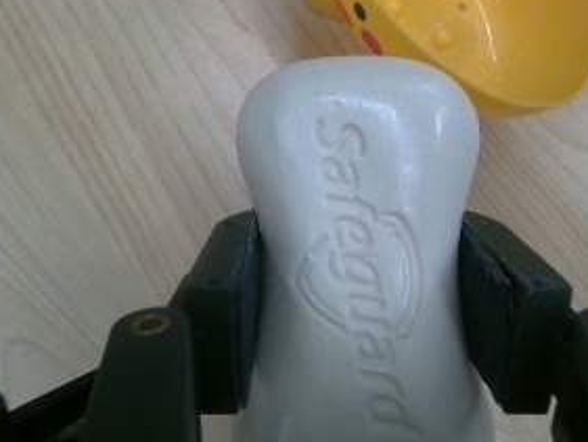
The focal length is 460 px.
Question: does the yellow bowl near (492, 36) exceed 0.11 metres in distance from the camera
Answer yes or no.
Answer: Yes.

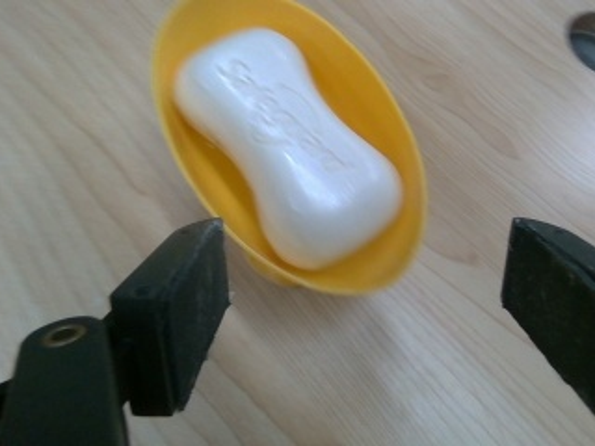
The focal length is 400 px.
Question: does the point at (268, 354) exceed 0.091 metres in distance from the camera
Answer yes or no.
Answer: Yes.

